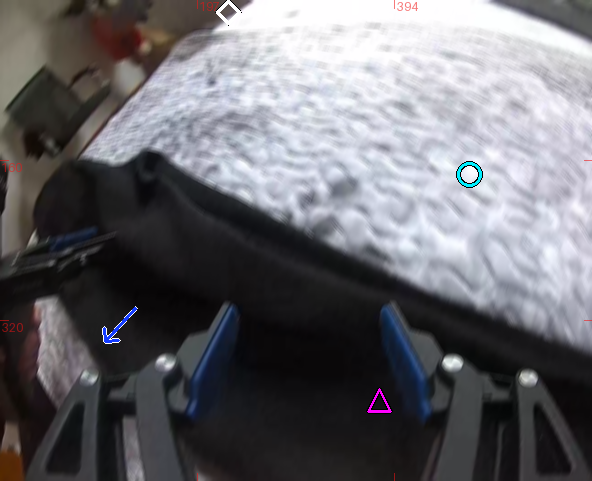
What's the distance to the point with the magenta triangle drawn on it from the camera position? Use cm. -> 13.4
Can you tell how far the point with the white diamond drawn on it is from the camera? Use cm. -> 160.1
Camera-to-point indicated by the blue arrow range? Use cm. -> 19.6
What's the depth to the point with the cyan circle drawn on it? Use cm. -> 18.1
